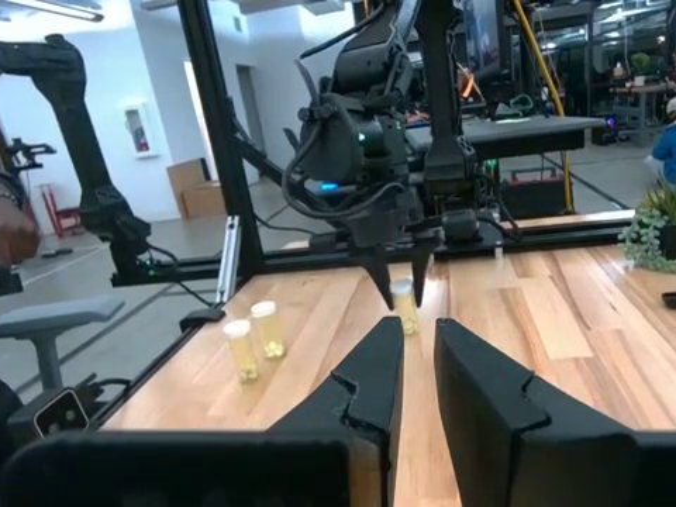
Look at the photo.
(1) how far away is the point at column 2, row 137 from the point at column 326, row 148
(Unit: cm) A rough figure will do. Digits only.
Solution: 512
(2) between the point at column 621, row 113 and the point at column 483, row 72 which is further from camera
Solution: point at column 621, row 113
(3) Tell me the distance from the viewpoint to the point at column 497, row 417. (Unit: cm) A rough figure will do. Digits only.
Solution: 6
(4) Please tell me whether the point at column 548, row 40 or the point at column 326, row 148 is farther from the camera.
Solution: point at column 548, row 40
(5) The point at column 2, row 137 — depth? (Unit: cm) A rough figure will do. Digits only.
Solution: 443
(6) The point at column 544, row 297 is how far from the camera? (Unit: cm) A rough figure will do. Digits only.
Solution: 54
